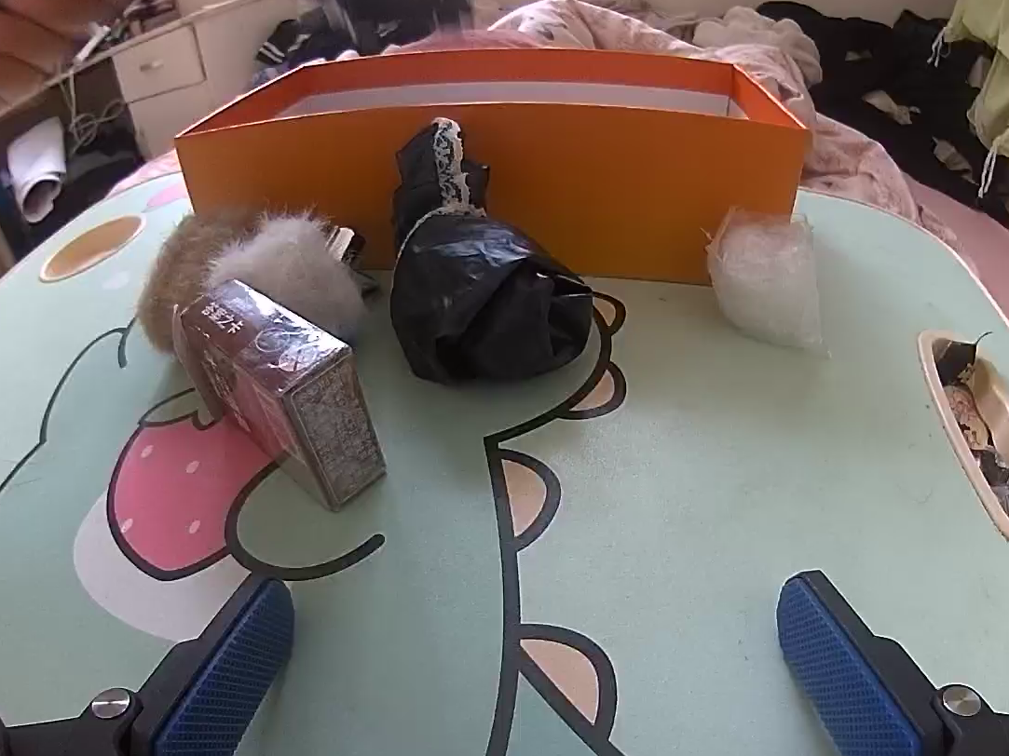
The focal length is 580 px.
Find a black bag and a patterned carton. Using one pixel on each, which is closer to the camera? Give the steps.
Black bag: pixel (485, 303), depth ≈ 14.7 cm
Patterned carton: pixel (290, 387), depth ≈ 10.9 cm
Depths: 10.9 < 14.7
Answer: patterned carton
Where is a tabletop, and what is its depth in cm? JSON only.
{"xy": [723, 434], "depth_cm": 15.2}
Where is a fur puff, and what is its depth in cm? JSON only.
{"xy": [257, 271], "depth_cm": 14.3}
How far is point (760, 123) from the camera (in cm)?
15.8
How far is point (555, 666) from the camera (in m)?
0.11
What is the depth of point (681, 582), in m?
0.12
